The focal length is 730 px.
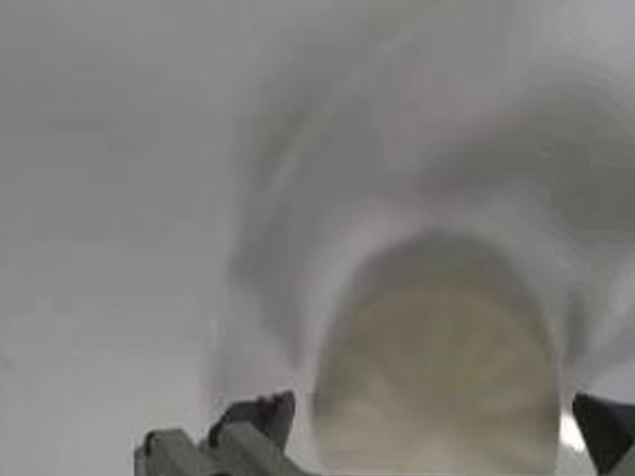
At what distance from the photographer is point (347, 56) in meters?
0.26

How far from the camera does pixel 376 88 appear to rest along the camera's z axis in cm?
23.2

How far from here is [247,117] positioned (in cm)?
26.3

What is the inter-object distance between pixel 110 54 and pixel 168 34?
0.02m

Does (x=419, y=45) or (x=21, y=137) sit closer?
(x=419, y=45)

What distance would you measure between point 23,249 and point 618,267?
21.2 centimetres

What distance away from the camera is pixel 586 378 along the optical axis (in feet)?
0.78

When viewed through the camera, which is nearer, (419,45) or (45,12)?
(419,45)

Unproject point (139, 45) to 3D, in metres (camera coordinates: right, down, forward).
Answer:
(-0.063, -0.069, 0.271)

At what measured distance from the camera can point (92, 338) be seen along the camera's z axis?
10.89 inches

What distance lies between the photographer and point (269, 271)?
0.800ft

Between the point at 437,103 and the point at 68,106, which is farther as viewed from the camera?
the point at 68,106

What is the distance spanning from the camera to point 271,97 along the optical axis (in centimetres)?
26.1

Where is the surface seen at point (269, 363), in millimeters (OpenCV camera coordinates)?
(-15, 42, 249)

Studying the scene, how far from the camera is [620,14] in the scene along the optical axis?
219 mm

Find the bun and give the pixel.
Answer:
(434, 369)

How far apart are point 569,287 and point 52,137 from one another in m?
0.19

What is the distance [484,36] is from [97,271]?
16.0 cm
